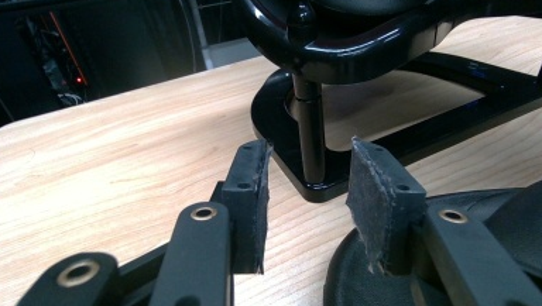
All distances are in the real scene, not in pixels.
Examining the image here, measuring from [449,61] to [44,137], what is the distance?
1.625 ft

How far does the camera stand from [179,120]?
1.190 ft

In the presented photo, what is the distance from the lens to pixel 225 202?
0.076 meters

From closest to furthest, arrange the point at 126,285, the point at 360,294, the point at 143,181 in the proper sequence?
the point at 126,285, the point at 360,294, the point at 143,181

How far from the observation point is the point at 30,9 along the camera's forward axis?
34.52 inches

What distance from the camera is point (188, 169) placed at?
27.8cm

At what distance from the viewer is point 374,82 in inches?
14.47

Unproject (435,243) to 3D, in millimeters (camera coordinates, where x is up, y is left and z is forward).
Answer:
(-19, -34, 63)

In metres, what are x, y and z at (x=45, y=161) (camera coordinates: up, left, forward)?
(-0.009, 0.237, 0.327)

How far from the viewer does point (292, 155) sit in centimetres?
25.2

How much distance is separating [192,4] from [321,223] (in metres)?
1.627

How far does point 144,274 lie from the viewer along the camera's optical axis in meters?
0.065

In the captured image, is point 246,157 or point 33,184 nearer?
point 246,157

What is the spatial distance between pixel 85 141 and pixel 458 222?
38.2 centimetres

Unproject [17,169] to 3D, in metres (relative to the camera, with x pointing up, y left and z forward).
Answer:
(-0.017, 0.261, 0.322)

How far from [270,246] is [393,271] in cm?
12.5

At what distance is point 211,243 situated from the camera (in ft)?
0.201

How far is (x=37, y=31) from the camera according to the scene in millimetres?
1539

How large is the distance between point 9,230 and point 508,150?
396 millimetres

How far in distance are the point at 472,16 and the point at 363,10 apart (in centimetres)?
8.5

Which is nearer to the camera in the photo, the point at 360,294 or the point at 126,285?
the point at 126,285

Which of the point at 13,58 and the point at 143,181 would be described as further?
the point at 13,58

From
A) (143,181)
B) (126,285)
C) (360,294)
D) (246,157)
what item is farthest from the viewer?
(143,181)
